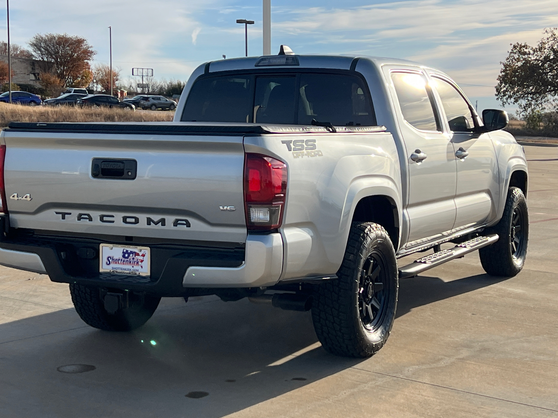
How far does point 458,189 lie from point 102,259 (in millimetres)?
3303

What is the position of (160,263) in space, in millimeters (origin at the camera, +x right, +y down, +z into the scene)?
(-695, 320, 4383)

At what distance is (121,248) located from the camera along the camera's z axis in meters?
4.54

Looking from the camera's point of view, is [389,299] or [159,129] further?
[389,299]

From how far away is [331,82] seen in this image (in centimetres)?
592

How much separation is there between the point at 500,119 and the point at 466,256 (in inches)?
104

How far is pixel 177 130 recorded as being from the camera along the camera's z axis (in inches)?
170

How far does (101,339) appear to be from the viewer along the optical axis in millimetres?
5592

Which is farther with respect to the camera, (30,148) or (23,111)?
(23,111)

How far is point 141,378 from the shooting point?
15.4ft

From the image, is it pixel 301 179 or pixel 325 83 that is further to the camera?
pixel 325 83

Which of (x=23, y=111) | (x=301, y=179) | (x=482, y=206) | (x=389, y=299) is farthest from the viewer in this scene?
(x=23, y=111)

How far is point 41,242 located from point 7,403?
3.43 feet

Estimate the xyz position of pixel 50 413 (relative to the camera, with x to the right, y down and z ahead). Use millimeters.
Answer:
(-1245, 1116, 4097)

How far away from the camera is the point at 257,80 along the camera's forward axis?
621 centimetres

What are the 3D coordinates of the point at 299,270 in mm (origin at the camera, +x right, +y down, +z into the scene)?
(120, 366, 4424)

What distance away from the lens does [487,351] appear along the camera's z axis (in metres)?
5.20

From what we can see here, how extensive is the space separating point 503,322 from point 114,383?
3113 mm

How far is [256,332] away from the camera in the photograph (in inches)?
226

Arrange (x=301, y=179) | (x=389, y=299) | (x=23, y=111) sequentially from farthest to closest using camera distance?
(x=23, y=111) > (x=389, y=299) > (x=301, y=179)

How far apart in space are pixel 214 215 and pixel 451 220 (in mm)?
2891

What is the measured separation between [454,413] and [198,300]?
327 cm

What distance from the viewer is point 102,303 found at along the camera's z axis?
18.5 ft
